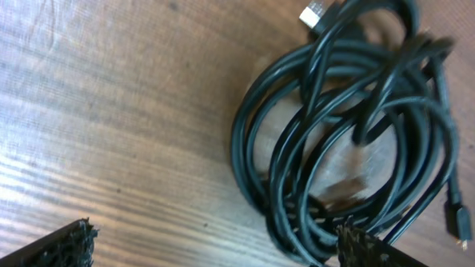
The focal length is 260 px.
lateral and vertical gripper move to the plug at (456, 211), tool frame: Right 145mm, down 33mm
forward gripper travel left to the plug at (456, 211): 53mm
